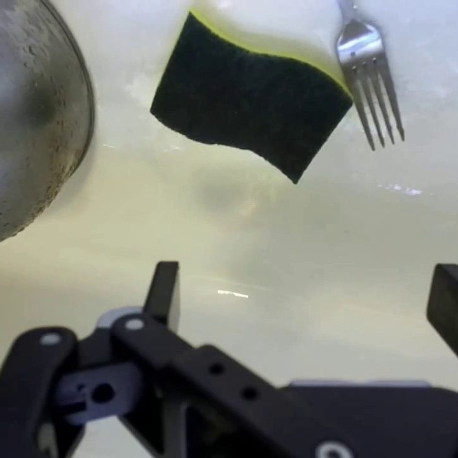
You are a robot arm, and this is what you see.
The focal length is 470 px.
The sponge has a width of 6.8 cm.
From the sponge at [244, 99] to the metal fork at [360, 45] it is 7.8 cm.
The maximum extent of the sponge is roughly 11.8 cm.
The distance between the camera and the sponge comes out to 30.8 cm.
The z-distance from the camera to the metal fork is 28.6 cm.
